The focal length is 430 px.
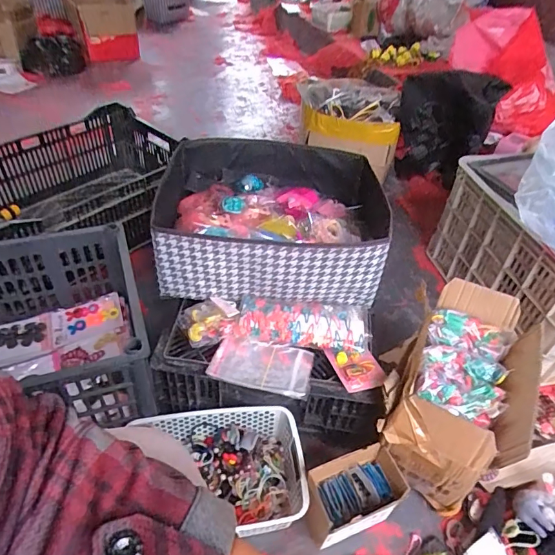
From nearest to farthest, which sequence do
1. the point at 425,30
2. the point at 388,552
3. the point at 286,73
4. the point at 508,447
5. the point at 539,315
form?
the point at 508,447 → the point at 388,552 → the point at 539,315 → the point at 425,30 → the point at 286,73

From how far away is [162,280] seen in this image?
0.807 metres

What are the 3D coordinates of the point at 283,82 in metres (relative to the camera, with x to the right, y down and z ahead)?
(0.031, -0.976, 2.175)

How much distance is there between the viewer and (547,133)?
82.9 cm

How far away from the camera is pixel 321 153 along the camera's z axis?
3.123ft

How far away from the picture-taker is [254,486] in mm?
739

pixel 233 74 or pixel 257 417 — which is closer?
pixel 257 417

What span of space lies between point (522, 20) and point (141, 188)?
4.219 feet

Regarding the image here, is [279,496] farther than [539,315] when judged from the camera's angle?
No

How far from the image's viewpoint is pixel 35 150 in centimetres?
132.0

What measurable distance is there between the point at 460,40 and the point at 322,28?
1062 mm

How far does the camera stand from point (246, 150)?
3.124 ft

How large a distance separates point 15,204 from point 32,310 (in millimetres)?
567

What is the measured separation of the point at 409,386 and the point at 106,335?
1.948 ft

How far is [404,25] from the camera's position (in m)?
2.124

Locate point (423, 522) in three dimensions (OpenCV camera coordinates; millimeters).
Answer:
(256, 428, 758)

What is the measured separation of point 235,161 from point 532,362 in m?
0.699

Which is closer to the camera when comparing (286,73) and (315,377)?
(315,377)

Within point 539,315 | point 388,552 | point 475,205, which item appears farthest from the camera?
point 475,205

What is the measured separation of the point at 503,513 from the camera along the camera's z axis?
0.744 meters

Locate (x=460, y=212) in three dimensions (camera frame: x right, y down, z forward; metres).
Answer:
(0.472, -0.167, 1.118)

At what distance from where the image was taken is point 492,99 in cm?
130.3

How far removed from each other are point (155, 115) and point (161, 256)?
1.505 metres
